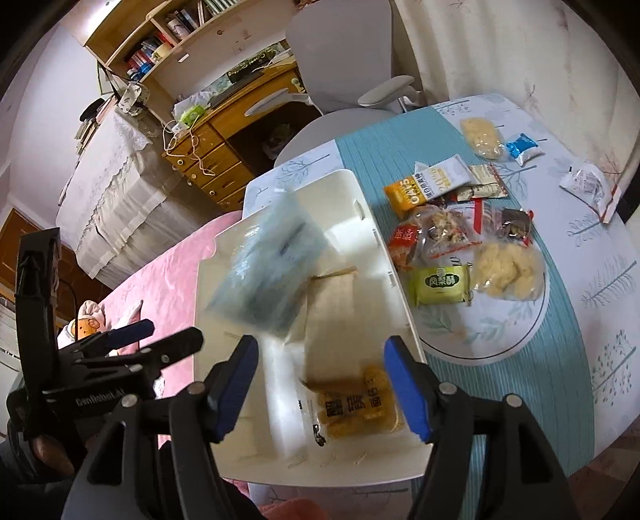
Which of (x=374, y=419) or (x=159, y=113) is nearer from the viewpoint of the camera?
(x=374, y=419)

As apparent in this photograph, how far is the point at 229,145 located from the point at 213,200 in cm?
40.9

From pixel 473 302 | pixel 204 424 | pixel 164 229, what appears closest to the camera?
pixel 204 424

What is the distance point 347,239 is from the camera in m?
0.336

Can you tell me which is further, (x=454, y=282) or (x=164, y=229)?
(x=164, y=229)

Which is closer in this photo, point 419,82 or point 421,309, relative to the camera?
point 421,309

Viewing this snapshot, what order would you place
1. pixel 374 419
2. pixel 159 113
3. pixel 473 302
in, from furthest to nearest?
pixel 159 113, pixel 473 302, pixel 374 419

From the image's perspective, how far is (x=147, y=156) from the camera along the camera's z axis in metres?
1.018

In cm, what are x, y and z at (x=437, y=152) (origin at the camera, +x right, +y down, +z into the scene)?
(19.2, -20.4, 33.8)

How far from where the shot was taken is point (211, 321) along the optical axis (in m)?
0.304

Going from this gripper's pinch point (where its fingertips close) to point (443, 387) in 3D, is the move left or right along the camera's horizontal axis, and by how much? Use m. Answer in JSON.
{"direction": "right", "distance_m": 0.041}

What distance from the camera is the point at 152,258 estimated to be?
1510 mm

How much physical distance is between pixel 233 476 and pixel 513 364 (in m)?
0.311

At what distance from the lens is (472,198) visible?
27.6cm

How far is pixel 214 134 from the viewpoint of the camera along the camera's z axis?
1.005m

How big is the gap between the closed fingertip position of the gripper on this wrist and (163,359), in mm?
101

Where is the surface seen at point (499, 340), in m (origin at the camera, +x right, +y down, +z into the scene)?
(0.187, 0.068, 0.202)

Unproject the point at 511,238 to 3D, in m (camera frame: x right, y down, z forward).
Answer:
(0.211, -0.041, 0.210)

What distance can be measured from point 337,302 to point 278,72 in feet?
3.600

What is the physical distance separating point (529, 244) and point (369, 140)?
346 mm

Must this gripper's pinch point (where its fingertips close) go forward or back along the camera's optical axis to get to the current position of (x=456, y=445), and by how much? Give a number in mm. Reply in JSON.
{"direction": "back", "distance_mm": 84}

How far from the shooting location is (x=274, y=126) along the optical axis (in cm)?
146.8

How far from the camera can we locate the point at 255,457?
0.796 ft

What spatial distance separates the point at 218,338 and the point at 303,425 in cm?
15.9

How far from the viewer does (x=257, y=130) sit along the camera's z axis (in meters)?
1.438

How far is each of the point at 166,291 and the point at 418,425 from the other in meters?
0.886

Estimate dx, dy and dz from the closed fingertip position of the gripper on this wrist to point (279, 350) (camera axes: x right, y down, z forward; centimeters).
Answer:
(-5.8, 6.3, 18.2)
